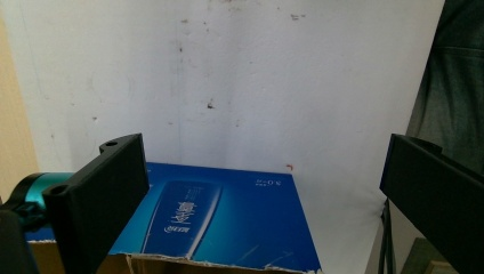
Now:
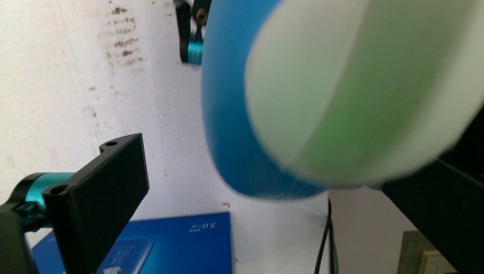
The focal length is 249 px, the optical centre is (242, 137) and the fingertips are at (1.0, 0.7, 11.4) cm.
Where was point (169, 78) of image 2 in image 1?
[265, 23]
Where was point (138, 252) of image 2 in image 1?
[209, 194]
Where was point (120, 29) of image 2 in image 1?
out of view
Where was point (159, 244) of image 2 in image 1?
[228, 190]
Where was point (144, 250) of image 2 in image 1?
[214, 193]
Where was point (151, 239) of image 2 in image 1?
[219, 184]
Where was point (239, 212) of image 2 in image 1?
[300, 176]
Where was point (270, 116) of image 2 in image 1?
out of view
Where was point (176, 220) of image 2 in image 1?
[241, 173]
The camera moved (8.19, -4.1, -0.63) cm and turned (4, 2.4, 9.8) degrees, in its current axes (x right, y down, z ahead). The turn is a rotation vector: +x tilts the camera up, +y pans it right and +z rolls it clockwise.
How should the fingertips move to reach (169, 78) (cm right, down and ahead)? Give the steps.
Match in image 1: (265, 23)
Lens distortion: small
Without the rotation = (265, 23) rotated by (-4, -2.4, -9.8) degrees = (236, 42)
Parallax in x = 236 - 169 = 67 px
Pixels from centre = 236 - 242 = -6 px
Depth = (focal length * move right - pixels from centre * move ahead) / parallax = (249 * 8.19 - (-6) * (-0.63)) / 67 = (2039.31 - 3.78) / 67 = 2035.53 / 67 = 30.4 cm
Right of the camera = (x - centre x) * depth / focal length = (169 - 242) * 30.4 / 249 = -8.9 cm
Down from the camera = (y - centre y) * depth / focal length = (78 - 137) * 30.4 / 249 = -7.2 cm
Offset = (right, down, depth) - fingertips = (-8.9, -7.2, 30.4) - (1.0, 0.7, 11.4) = (-9.9, -7.9, 19.0) cm
Between the fingers? no
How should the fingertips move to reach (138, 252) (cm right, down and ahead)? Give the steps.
Match in image 1: (209, 194)
Lens distortion: small
Without the rotation = (209, 194) rotated by (-4, -2.4, -9.8) degrees = (210, 219)
Parallax in x = 210 - 138 = 72 px
Pixels from centre = 210 - 242 = -32 px
Depth = (focal length * move right - pixels from centre * move ahead) / parallax = (249 * 8.19 - (-32) * (-0.63)) / 72 = (2039.31 - 20.16) / 72 = 2019.15 / 72 = 28.0 cm
Right of the camera ~ -11.8 cm
Down from the camera ~ 13.2 cm
Offset = (right, down, depth) - fingertips = (-11.8, 13.2, 28.0) - (1.0, 0.7, 11.4) = (-12.8, 12.5, 16.6) cm
Between the fingers? no
